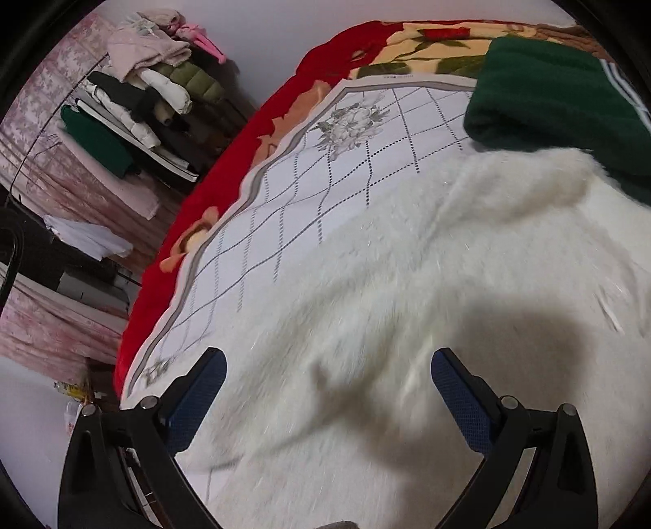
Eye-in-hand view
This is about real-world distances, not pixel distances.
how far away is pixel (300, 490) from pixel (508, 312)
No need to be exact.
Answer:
0.21 m
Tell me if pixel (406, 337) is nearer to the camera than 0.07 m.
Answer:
no
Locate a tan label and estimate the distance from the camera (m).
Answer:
not in frame
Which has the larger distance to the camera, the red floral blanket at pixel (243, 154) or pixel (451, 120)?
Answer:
the red floral blanket at pixel (243, 154)
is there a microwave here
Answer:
no
